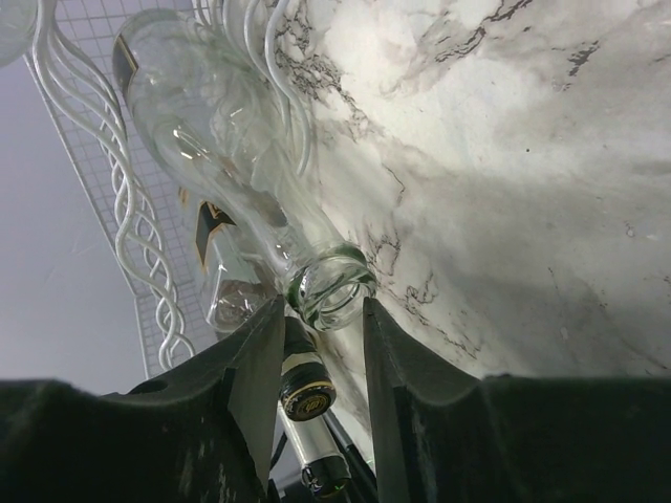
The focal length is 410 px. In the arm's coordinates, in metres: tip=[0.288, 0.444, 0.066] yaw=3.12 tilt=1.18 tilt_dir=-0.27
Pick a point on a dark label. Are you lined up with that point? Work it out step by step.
Dark label: pixel (124, 65)
Going straight down, the gripper lands at: (322, 308)
Error right in the picture ≈ -0.189 m
Error up in the picture ≈ 0.053 m
Picture right, in the arm's axes = (cos(yaw), sin(yaw)) = (cos(3.12), sin(3.12)) = (-1.000, 0.022)
Picture up, in the arm's axes = (-sin(yaw), cos(yaw)) = (-0.022, -1.000)
Move = error right × picture right + error up × picture up = -0.189 × (-1.000, 0.022) + 0.053 × (-0.022, -1.000) = (0.188, -0.057) m
Target = tip + move = (0.288, 0.444) + (0.188, -0.057) = (0.476, 0.387) m
Distance to move = √(0.188² + (-0.057)²) = 0.196 m
Lined up (within 0.02 m)? 0.196 ≥ 0.02, so no
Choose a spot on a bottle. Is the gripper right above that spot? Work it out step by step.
Bottle: pixel (206, 115)
Going straight down, the gripper lands at: (322, 308)
Error right in the picture ≈ -0.119 m
Error up in the picture ≈ 0.037 m
Picture right, in the arm's axes = (cos(yaw), sin(yaw)) = (cos(3.12), sin(3.12)) = (-1.000, 0.022)
Picture up, in the arm's axes = (-sin(yaw), cos(yaw)) = (-0.022, -1.000)
Move = error right × picture right + error up × picture up = -0.119 × (-1.000, 0.022) + 0.037 × (-0.022, -1.000) = (0.118, -0.040) m
Target = tip + move = (0.288, 0.444) + (0.118, -0.040) = (0.406, 0.404) m
Distance to move = √(0.118² + (-0.040)²) = 0.125 m
Lined up (within 0.02 m)? 0.125 ≥ 0.02, so no
